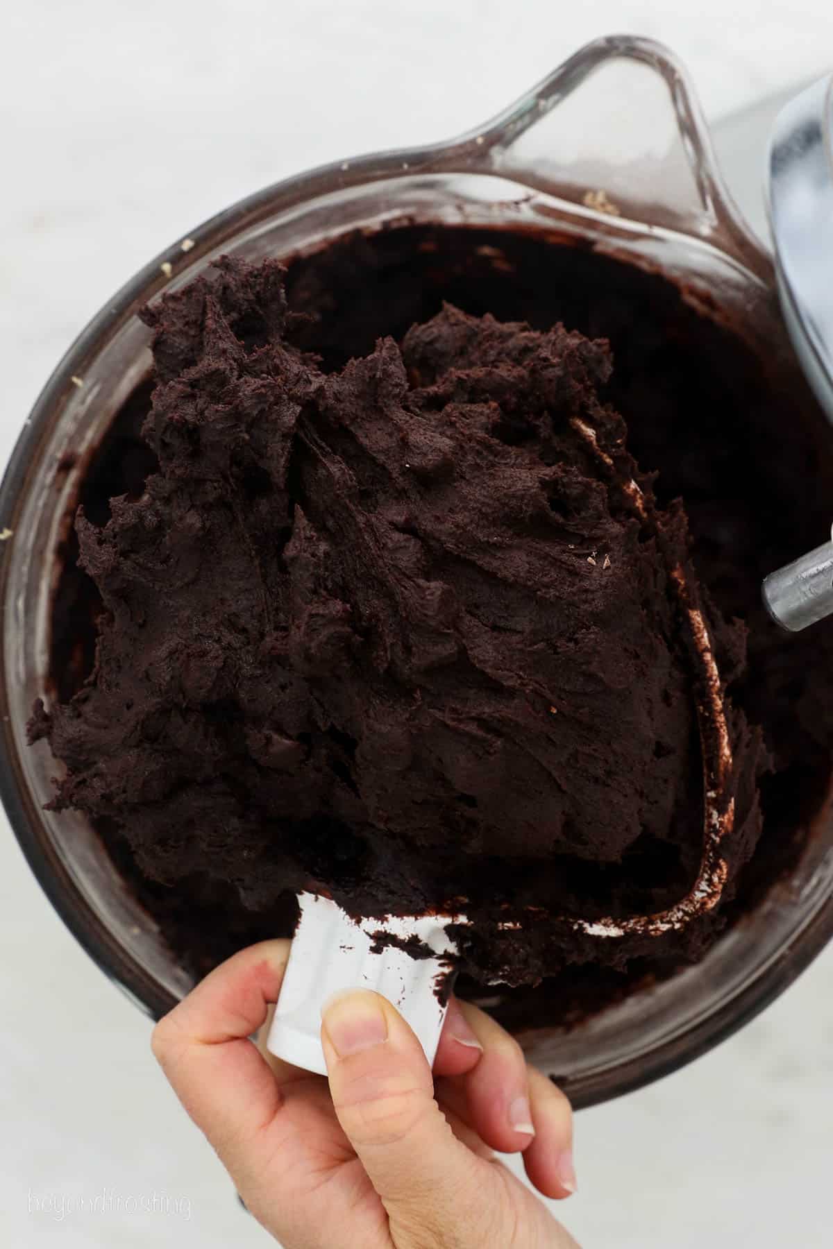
### For a 300 mm opening, is the chocolate cookie dough at pixel 401,635 narrow enough? Yes or no?
Yes

### What's the distance from my viewpoint to the mixing bowl handle? Answer in mm. Just the number.
379

